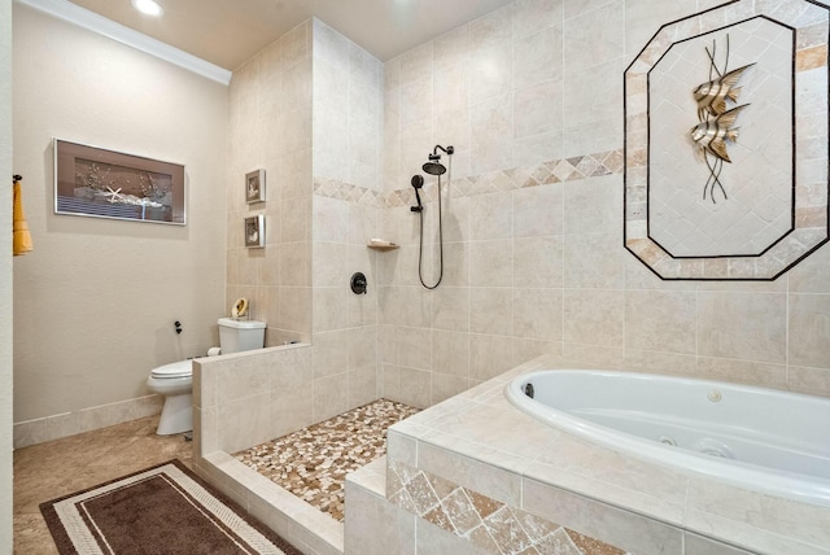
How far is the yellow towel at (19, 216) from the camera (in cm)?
185.7
